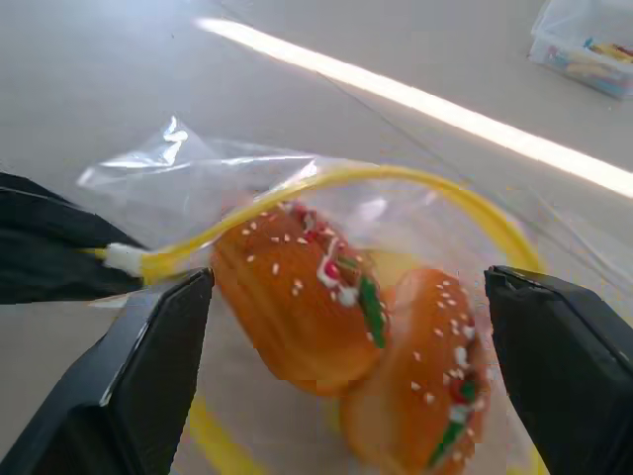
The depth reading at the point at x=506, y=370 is 0.086 meters.
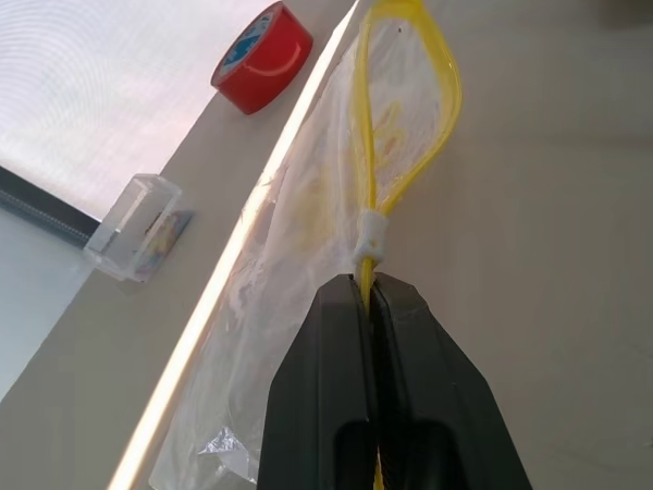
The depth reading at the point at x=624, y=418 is 0.105 meters.
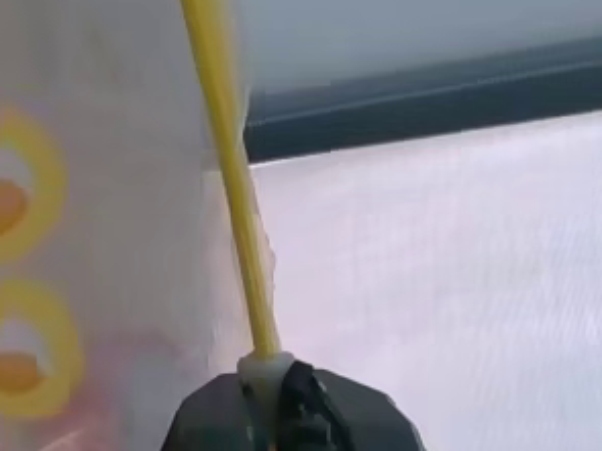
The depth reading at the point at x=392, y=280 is 0.781 meters.
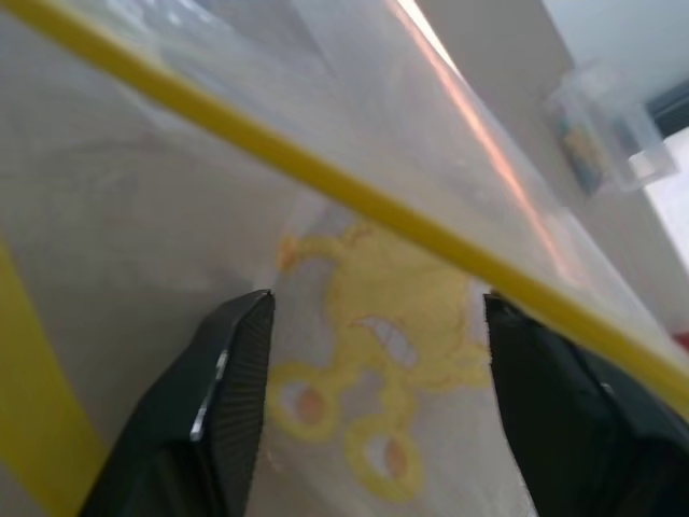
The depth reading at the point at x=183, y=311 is 0.086 meters.
